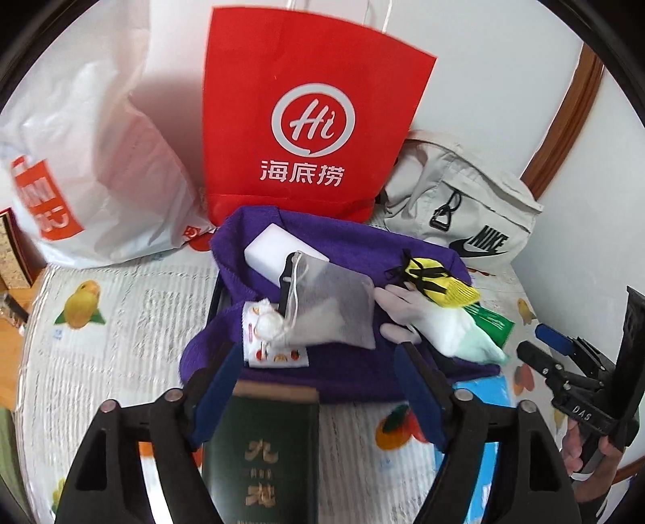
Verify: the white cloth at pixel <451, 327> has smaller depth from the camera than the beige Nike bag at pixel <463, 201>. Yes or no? yes
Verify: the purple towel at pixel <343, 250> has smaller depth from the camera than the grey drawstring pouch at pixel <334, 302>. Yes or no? no
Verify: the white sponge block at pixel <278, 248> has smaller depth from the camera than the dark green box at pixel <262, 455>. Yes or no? no
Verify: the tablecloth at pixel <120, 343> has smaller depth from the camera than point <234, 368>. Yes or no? no
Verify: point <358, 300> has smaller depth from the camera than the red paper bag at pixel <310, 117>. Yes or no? no
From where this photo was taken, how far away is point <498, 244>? 34.2 centimetres
